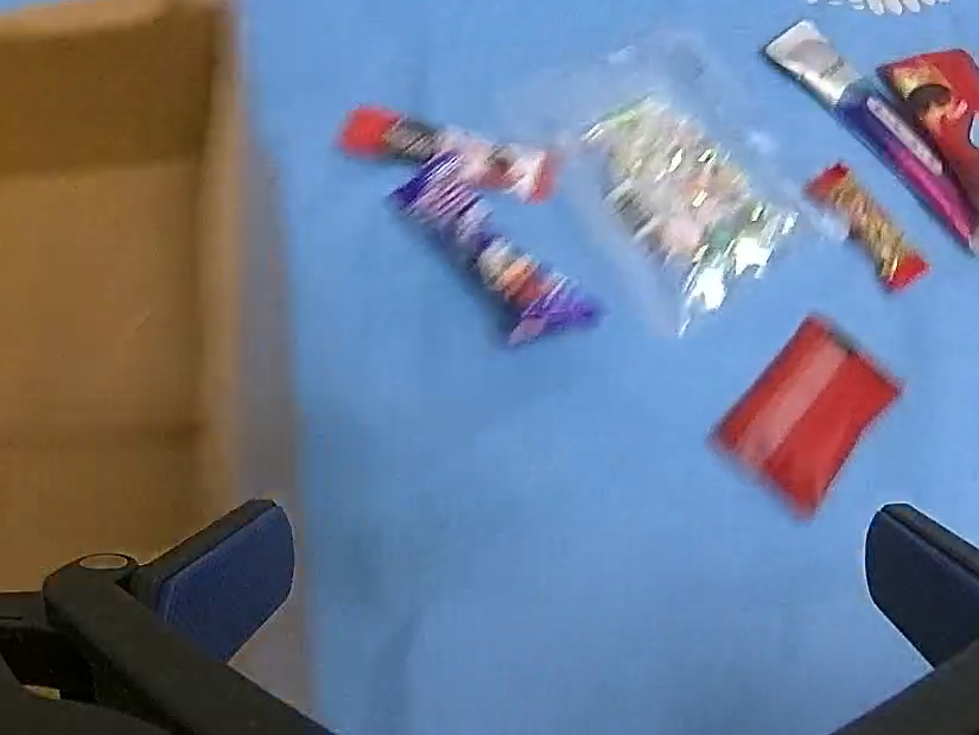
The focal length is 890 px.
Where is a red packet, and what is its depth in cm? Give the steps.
Location: (805, 420)
Edge pixels: (760, 375), (852, 452)
Span in the image = sqrt((852 - 760)^2 + (452 - 375)^2) = 120 px
Real span ≈ 5.2 cm
Distance = focal length * real span / span in the image = 890 * 5.2 / 120 = 38.6 cm
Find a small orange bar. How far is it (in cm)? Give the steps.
Location: (869, 228)
Edge pixels: (821, 172), (913, 281)
Span in the image = sqrt((913 - 821)^2 + (281 - 172)^2) = 143 px
Real span ≈ 7.0 cm
Distance = focal length * real span / span in the image = 890 * 7.0 / 143 = 43.6 cm
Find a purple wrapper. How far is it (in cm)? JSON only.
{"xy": [490, 249], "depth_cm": 36.3}
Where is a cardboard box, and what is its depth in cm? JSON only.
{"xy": [230, 239], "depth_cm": 24.6}
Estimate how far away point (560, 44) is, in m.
0.441
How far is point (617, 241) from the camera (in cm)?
39.5
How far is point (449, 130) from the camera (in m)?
0.405
